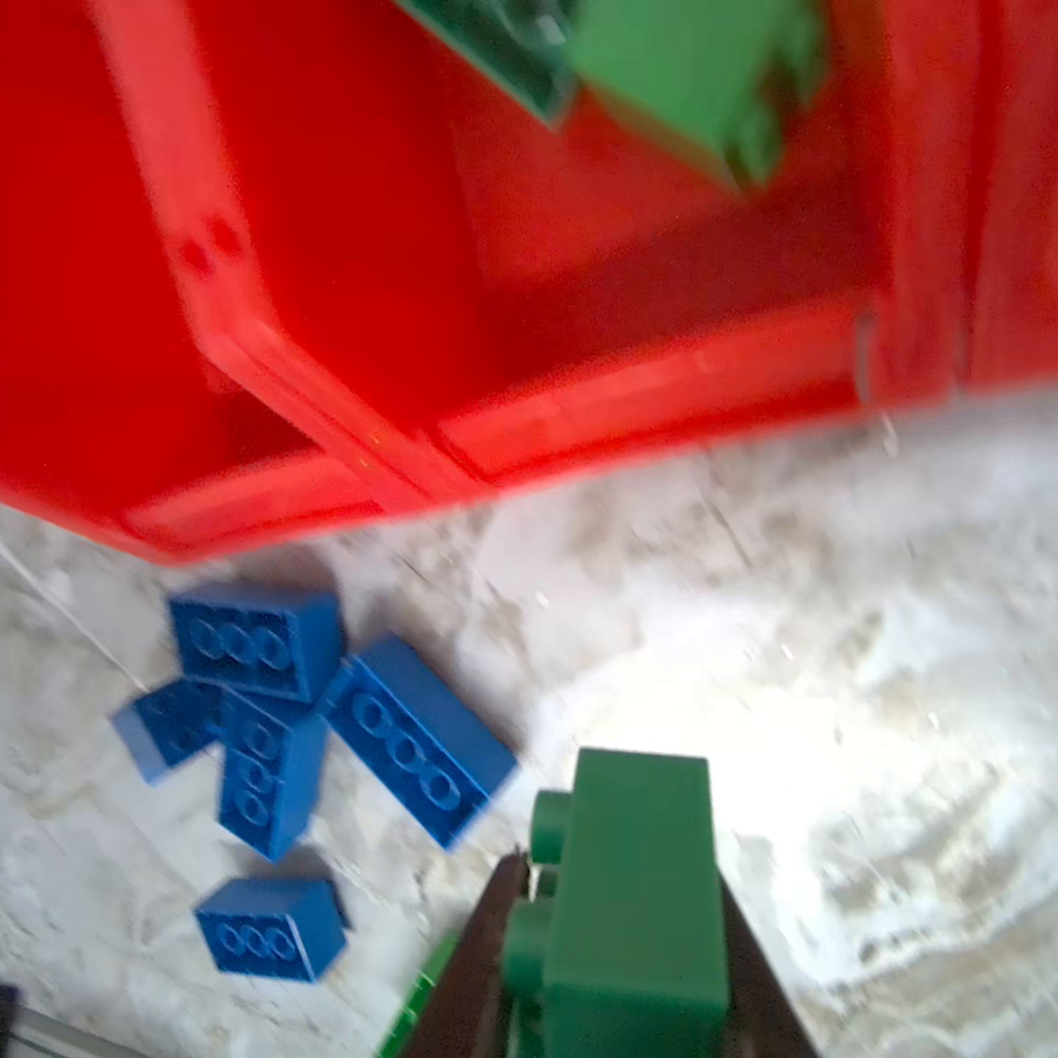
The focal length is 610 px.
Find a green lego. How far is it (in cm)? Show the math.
Pixel: (616, 955)
Edge pixels: (510, 918), (722, 918)
Size in pixels = 722 - 510 = 212 px
Actual size ~ 2.5 cm
Distance from the camera = focal length * actual size / size in pixels = 610 * 2.5 / 212 = 7.2 cm
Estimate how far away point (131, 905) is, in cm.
33.4
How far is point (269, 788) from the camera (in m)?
0.234
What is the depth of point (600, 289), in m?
0.164
